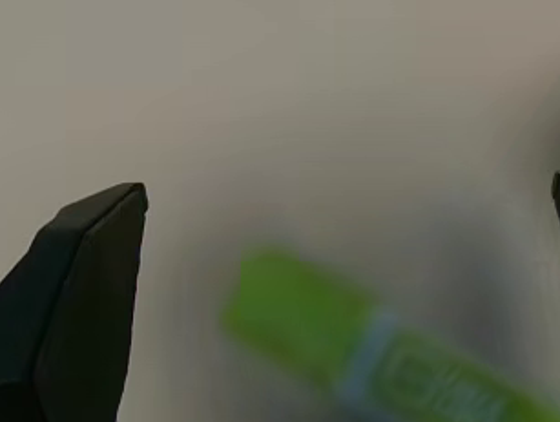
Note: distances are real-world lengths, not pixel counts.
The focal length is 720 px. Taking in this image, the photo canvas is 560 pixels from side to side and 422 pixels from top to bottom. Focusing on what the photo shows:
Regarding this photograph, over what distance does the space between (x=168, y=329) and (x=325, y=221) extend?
5.1 centimetres

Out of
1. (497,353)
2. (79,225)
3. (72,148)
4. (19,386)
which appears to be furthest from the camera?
(72,148)

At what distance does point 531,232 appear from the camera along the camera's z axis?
188 millimetres

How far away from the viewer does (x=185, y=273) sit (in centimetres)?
19.9

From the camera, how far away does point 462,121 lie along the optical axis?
203 millimetres

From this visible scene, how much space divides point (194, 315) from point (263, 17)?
0.096m

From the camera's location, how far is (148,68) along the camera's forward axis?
0.739 ft

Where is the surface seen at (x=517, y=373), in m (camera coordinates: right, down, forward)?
(0.058, 0.040, 0.176)

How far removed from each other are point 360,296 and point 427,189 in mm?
35

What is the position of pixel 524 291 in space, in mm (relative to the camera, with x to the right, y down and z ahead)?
(62, 20, 183)

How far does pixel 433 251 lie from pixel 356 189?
27 millimetres

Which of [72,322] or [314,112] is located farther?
[314,112]

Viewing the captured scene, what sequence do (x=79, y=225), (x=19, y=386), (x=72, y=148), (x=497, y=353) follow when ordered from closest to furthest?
(x=19, y=386) → (x=79, y=225) → (x=497, y=353) → (x=72, y=148)

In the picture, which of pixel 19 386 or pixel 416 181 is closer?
pixel 19 386

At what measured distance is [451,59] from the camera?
0.211 meters

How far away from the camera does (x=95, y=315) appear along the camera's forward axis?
0.100 meters

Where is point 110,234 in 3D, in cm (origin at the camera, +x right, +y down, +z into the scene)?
(-2.5, 0.3, 10.7)

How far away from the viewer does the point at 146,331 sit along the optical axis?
19.5cm

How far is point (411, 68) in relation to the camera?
21.2 cm

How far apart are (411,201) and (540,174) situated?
3.6 cm

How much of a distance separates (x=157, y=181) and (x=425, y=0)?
99mm

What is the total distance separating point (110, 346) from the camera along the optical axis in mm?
105

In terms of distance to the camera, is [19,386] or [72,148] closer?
[19,386]
